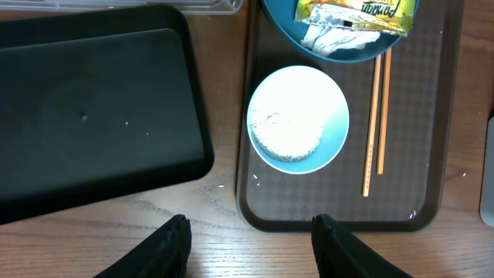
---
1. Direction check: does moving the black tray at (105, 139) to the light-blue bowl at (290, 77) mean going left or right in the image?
Right.
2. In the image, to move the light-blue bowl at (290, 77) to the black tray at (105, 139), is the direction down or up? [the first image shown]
Down.
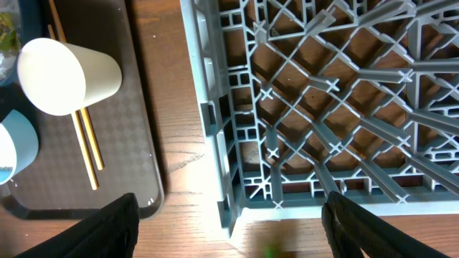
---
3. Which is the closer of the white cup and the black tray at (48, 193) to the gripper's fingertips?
The white cup.
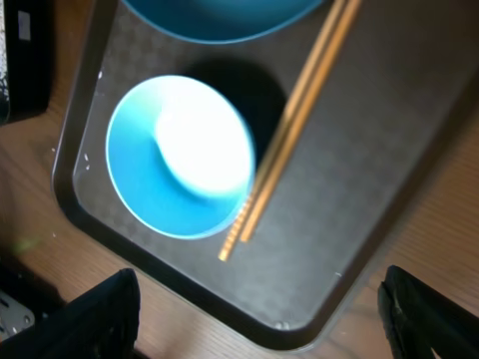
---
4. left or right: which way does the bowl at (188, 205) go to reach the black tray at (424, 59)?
Right.
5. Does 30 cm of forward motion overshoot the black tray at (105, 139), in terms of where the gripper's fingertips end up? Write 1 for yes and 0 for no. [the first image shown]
1
